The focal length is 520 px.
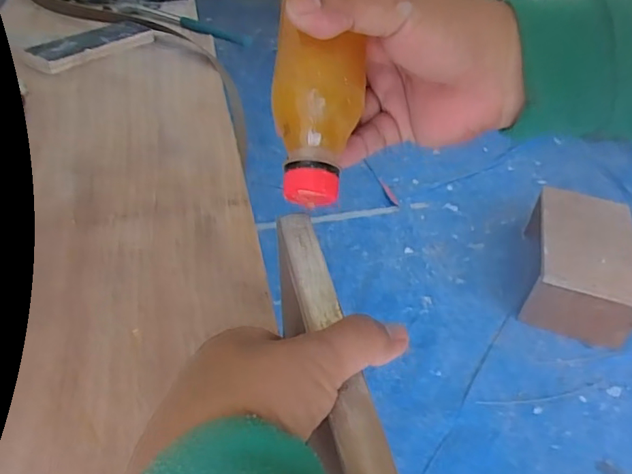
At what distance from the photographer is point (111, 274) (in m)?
0.414

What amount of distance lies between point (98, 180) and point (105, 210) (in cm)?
4.9

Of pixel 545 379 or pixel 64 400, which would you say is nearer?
pixel 64 400

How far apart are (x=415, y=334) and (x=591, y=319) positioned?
398 mm

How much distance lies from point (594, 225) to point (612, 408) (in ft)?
1.409

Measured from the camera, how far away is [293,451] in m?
0.167

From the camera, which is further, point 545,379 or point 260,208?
point 260,208

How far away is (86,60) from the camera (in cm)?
69.7

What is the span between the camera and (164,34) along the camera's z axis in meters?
0.791

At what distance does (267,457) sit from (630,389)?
4.058 ft

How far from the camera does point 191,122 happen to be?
1.962ft

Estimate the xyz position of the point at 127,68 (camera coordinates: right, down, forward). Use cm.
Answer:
(-26.3, -23.4, 72.3)

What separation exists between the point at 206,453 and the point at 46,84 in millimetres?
636

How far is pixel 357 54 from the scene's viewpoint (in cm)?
28.4

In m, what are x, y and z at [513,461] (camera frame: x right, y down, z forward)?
(0.380, 0.431, 0.998)

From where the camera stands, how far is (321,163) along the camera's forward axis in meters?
0.270

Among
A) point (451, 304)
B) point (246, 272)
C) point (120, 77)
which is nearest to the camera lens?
point (246, 272)

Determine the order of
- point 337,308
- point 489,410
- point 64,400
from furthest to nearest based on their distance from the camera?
point 489,410
point 64,400
point 337,308

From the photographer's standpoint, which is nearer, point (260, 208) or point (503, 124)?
point (503, 124)

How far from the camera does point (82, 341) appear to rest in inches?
14.45

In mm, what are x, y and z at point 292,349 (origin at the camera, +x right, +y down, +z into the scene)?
(-9, 44, 205)

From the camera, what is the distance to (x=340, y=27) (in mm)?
267

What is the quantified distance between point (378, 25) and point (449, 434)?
3.067 ft
